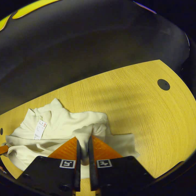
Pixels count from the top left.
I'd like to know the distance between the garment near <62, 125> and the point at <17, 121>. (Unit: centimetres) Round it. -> 25
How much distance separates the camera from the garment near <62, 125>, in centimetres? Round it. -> 22
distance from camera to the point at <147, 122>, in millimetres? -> 190
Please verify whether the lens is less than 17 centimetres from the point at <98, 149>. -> yes
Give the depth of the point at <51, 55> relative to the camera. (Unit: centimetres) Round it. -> 16
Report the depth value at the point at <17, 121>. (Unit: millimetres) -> 247
